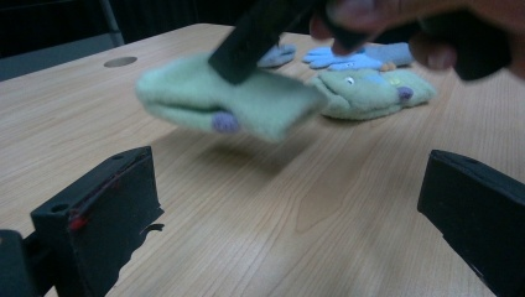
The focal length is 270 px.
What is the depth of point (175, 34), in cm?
54.9
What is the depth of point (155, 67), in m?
0.389
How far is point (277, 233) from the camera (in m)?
0.153
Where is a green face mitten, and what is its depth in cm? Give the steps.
Position in the image: (185, 94)
Opposite edges: (144, 75), (303, 121)
Size in the image = sqrt((303 - 144)^2 + (121 - 75)^2) = 166 px
True size ≈ 10.7 cm
Distance = focal length * true size / size in the image = 270 * 10.7 / 166 = 17.4 cm
